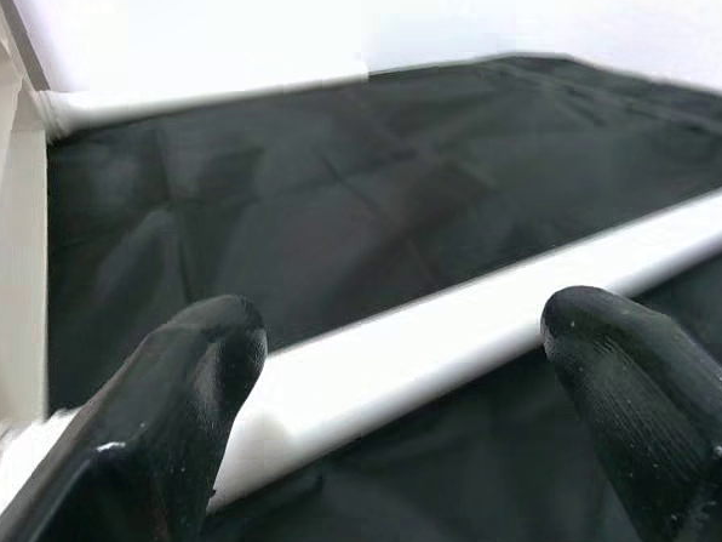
Is the leg near (458, 338) further back in the scene than the spot at pixel (657, 343)? (Y/N)
=> Y.
Compared with the spot at pixel (344, 131), is the spot at pixel (697, 209) farther from the camera? (Y/N)
=> N.
Which one is more distant from the lens: the spot at pixel (321, 12) or the spot at pixel (379, 117)?
=> spot at pixel (321, 12)
Give me the range from the camera to the spot at pixel (250, 324). [inches] Number only.
=> 3.6
Estimate the true distance between the leg near (458, 338) and the spot at pixel (502, 211). [inches] Number only.
=> 6.0
From the camera, how far is the spot at pixel (502, 211)? [inches] Number only.
=> 12.1
What is the direct line distance between the spot at pixel (657, 343) and the spot at pixel (697, 209)? [inches] Number only.
=> 9.2
